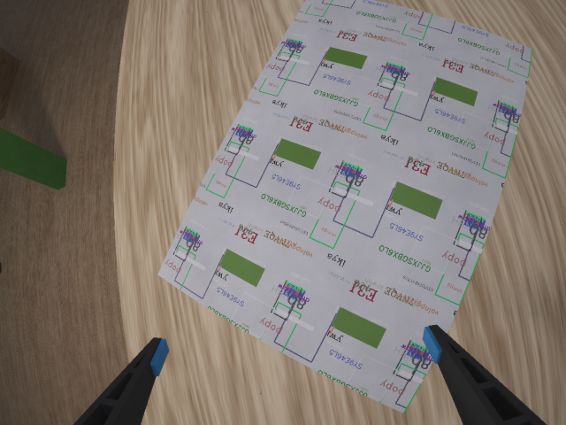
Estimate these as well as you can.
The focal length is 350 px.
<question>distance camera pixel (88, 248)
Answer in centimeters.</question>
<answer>roughly 137.4 centimeters</answer>
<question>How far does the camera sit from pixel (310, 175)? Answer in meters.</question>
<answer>roughly 0.245 meters</answer>
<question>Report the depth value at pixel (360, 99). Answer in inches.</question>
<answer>roughly 9.7 inches</answer>
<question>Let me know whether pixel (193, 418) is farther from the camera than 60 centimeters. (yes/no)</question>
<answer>no</answer>
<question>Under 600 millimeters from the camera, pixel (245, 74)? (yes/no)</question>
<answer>yes</answer>
